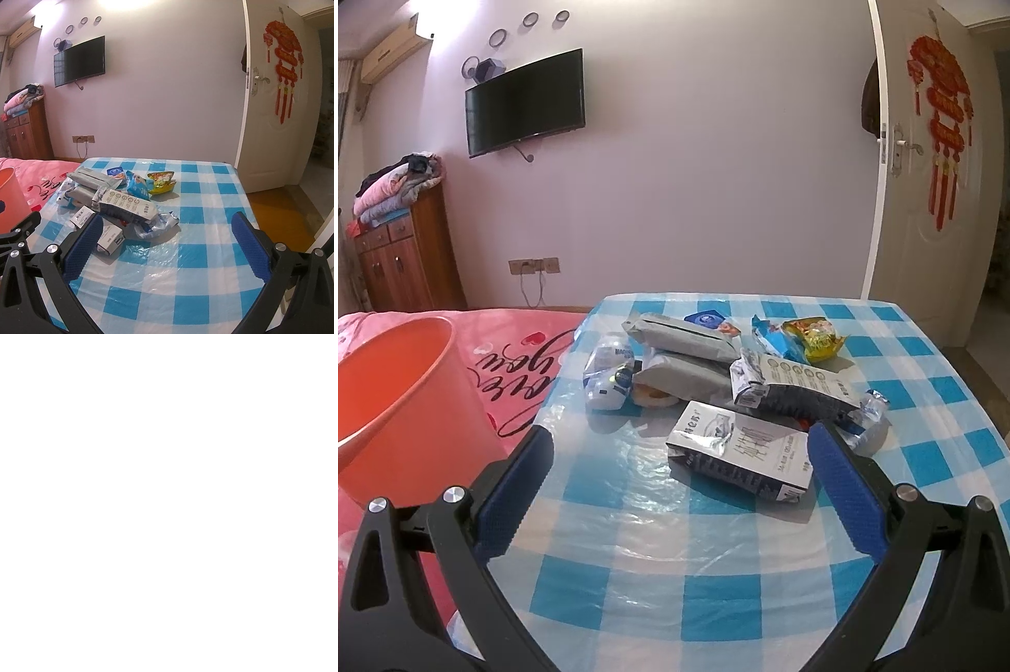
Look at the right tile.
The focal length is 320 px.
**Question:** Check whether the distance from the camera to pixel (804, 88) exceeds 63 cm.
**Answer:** yes

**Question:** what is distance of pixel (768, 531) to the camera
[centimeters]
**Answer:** approx. 21.2 cm

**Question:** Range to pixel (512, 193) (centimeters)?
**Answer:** approx. 144.5 cm

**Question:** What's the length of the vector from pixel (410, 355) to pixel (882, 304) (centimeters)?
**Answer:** approx. 78.0 cm

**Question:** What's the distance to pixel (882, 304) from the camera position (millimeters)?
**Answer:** approx. 541 mm

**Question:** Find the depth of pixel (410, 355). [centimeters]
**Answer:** approx. 27.1 cm

